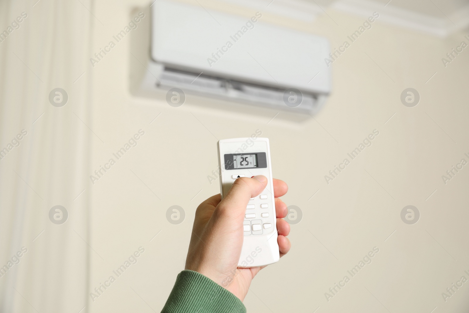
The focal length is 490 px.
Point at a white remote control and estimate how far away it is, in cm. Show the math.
Pixel: (258, 206)
Edge pixels: (241, 138), (264, 264)
Size in pixels = sqrt((264 - 241)^2 + (264 - 138)^2) = 128 px
Actual size ≈ 15.0 cm
Distance = focal length * actual size / size in pixels = 490 * 15.0 / 128 = 57.4 cm
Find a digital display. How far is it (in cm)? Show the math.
Pixel: (245, 160)
Edge pixels: (224, 161), (267, 160)
Size in pixels = sqrt((267 - 224)^2 + (161 - 160)^2) = 43 px
Actual size ≈ 5.1 cm
Distance = focal length * actual size / size in pixels = 490 * 5.1 / 43 = 58.1 cm
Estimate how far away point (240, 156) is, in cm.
58.4
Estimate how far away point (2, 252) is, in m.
0.433
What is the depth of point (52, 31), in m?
0.530
